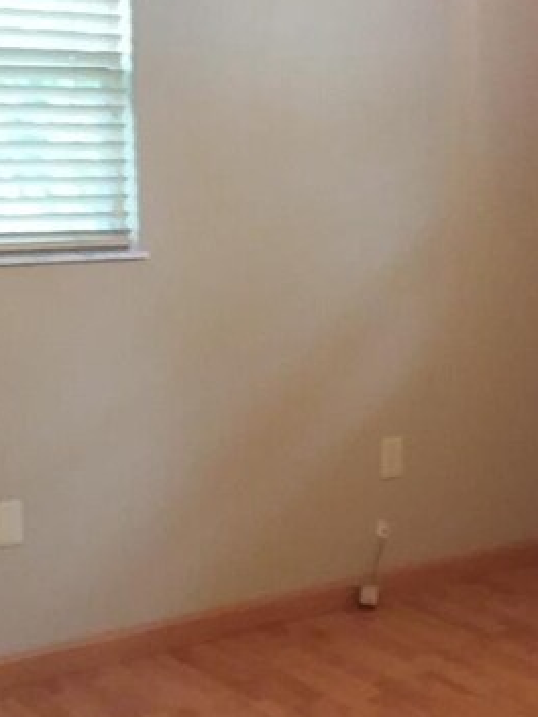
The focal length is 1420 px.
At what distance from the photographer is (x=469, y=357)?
4.32 meters

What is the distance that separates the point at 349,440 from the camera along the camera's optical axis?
412 centimetres

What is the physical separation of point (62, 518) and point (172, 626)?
47 cm

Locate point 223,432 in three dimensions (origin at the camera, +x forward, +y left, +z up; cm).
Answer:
(390, 12, -20)

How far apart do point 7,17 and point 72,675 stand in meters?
1.65

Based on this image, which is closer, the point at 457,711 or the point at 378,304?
the point at 457,711

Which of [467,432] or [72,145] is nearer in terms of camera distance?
[72,145]

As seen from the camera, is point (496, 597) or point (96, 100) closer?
point (96, 100)

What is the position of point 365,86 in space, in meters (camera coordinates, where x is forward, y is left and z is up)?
(3.99, -0.27, 0.76)

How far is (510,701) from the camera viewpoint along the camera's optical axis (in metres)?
3.50

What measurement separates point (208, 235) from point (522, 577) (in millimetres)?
1543

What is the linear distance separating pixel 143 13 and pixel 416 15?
862 millimetres

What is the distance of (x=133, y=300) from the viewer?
3690 millimetres

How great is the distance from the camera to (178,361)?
3.79 meters

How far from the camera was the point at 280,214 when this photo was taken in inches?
153

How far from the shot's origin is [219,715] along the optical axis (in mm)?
3472

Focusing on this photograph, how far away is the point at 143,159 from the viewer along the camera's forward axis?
366 centimetres

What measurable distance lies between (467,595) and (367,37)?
168 cm

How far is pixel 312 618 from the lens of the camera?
411 centimetres

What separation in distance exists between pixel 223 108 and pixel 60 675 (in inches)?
60.3

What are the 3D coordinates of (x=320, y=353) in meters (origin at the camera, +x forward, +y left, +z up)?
(4.02, -0.15, 0.01)
